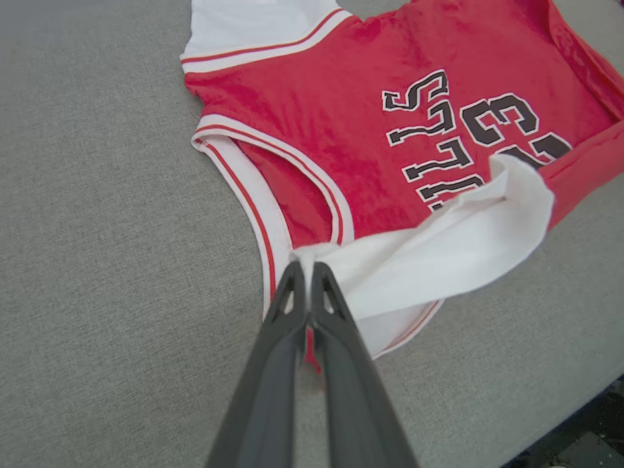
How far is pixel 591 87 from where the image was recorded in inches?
12.09

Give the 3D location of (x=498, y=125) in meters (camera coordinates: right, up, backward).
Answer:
(0.158, 0.091, -0.270)

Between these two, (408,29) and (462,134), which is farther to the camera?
(408,29)

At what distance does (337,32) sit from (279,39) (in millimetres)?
51

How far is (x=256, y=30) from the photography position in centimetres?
28.0

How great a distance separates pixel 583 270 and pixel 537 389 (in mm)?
106

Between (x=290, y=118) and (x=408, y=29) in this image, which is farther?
(x=408, y=29)

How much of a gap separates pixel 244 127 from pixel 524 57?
281 millimetres

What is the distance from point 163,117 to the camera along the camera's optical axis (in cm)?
24.2

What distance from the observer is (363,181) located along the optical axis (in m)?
0.234

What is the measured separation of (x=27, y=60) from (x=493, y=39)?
0.413 m

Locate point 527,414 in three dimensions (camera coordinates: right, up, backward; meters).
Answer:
(0.148, -0.124, -0.207)

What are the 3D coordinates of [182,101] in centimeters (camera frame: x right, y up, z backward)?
(-10.0, 10.2, -25.0)

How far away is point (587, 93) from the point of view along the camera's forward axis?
0.306 meters

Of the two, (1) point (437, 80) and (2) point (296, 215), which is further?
(1) point (437, 80)

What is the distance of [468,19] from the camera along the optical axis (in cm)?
31.0

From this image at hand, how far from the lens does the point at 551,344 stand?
0.224 m

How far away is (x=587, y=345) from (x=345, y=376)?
0.874 ft

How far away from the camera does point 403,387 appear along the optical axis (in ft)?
0.652

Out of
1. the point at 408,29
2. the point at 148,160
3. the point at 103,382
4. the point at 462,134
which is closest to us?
the point at 103,382

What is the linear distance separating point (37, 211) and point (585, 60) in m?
0.492

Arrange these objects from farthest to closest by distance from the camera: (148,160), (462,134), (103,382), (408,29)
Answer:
(408,29)
(462,134)
(148,160)
(103,382)

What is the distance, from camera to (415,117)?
10.24 inches
